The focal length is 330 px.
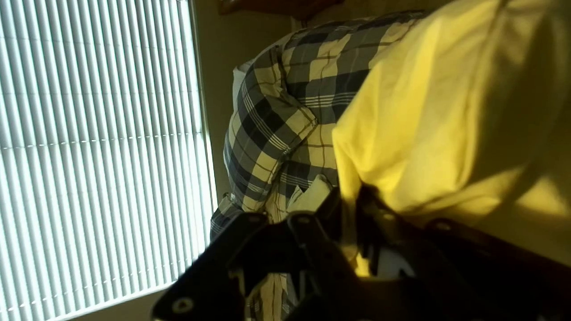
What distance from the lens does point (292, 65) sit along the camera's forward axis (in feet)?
3.954

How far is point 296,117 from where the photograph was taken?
1112 millimetres

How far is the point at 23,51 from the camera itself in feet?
4.040

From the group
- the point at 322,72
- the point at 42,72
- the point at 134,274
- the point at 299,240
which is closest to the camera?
the point at 299,240

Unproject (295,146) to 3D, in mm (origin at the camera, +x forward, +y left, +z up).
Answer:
(1137, -26, 55)

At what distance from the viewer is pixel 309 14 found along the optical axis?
204.0 cm

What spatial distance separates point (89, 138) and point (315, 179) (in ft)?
3.297

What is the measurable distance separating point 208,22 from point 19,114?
965 mm

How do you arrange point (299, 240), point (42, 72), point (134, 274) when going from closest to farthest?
1. point (299, 240)
2. point (42, 72)
3. point (134, 274)

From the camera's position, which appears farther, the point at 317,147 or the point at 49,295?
the point at 49,295

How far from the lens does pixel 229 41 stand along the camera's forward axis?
5.997 feet

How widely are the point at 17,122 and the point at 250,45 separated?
117.9 centimetres

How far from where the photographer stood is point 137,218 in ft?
5.216

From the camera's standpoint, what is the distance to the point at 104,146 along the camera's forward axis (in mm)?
1449

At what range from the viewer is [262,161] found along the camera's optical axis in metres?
1.208

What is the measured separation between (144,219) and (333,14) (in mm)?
1519

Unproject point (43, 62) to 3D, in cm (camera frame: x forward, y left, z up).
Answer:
(127.2, 94.8, 39.1)

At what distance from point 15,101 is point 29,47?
214mm

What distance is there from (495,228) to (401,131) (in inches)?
1.96

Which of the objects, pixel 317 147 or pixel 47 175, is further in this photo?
pixel 47 175

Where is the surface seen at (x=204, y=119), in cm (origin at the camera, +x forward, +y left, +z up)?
(173.6, 44.0, 23.1)

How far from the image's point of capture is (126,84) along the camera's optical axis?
1.467 metres

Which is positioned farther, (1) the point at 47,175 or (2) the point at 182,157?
(2) the point at 182,157
